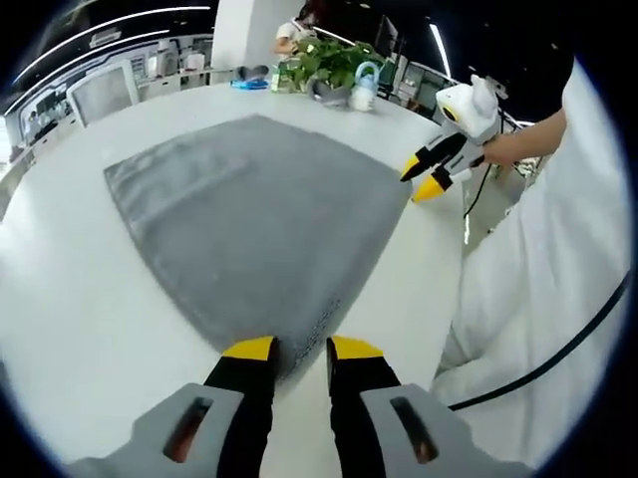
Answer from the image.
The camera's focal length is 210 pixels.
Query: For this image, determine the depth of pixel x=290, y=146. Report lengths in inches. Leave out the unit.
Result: 11.7
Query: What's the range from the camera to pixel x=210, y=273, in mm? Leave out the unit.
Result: 140
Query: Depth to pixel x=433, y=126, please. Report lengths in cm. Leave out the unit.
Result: 103.3
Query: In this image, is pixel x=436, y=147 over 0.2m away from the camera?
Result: yes
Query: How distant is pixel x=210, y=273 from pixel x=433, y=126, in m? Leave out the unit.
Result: 1.451
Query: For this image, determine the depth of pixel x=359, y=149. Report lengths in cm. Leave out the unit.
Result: 36.1
